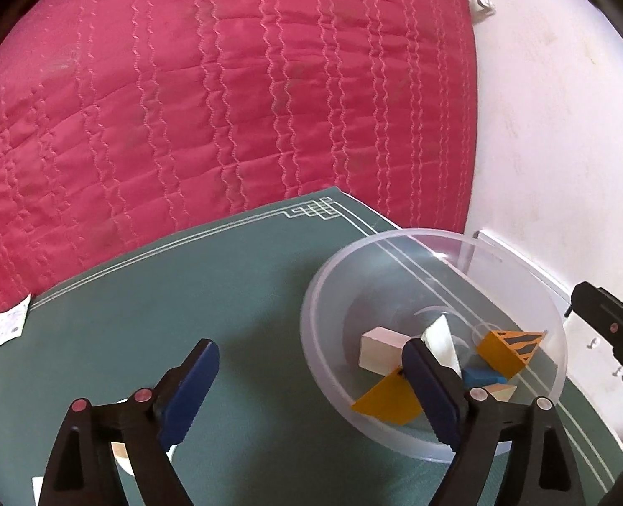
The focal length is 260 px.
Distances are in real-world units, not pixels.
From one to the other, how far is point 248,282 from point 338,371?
150 mm

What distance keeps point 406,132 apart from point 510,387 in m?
0.513

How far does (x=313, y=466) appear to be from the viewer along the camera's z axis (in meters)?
0.117

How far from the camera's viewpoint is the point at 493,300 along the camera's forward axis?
20.8 centimetres

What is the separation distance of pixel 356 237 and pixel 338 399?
0.725 feet

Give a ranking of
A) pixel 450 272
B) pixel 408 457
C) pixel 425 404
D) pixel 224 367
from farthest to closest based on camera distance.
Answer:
pixel 450 272 → pixel 224 367 → pixel 408 457 → pixel 425 404

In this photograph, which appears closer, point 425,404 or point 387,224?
point 425,404

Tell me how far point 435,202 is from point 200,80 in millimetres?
593

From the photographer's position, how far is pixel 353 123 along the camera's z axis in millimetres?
433

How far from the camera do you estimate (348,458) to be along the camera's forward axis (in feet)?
0.392

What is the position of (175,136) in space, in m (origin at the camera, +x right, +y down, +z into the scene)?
(-0.203, -0.179, 0.322)

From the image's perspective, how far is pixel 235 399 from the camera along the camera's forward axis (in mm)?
159

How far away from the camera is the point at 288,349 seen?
0.639 ft

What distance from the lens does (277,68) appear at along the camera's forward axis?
33.1 centimetres

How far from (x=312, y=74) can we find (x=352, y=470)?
49.5 centimetres

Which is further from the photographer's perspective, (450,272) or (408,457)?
(450,272)

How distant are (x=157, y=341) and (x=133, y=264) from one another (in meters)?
0.173

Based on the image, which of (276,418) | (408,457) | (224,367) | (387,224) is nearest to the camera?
(408,457)

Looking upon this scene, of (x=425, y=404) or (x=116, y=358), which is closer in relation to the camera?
(x=425, y=404)

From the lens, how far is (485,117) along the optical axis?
54.3 centimetres

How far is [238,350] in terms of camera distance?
0.195 meters

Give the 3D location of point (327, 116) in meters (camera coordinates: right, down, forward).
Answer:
(0.028, -0.242, 0.409)

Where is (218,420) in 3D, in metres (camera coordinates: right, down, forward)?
(-0.066, 0.116, 0.145)
